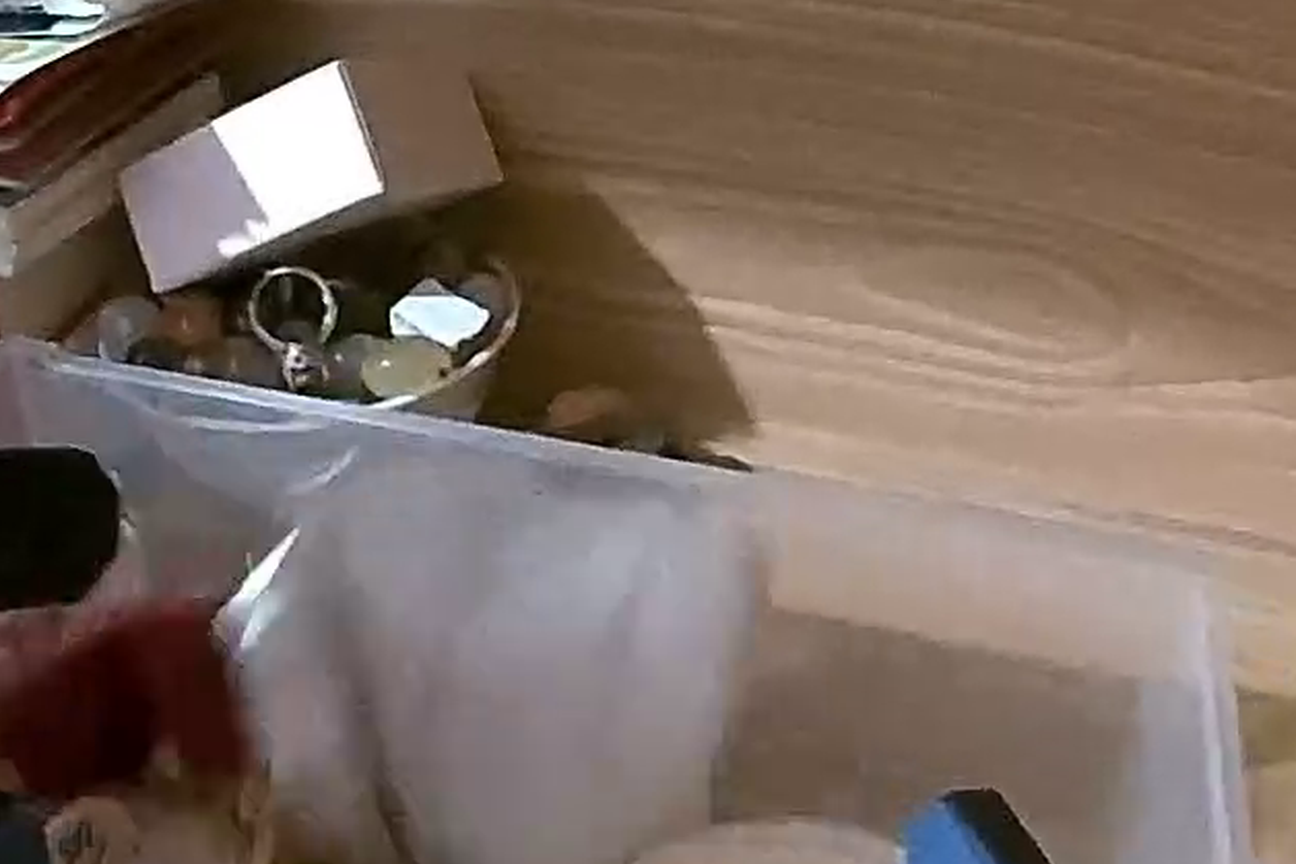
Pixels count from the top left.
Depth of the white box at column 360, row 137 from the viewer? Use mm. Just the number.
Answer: 275
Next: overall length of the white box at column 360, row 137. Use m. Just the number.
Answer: 0.094
